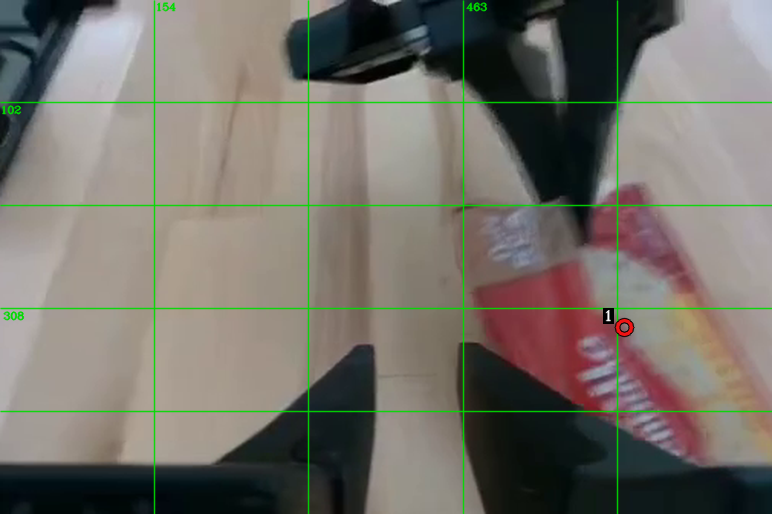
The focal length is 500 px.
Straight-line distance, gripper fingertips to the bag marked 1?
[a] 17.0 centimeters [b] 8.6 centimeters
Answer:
b
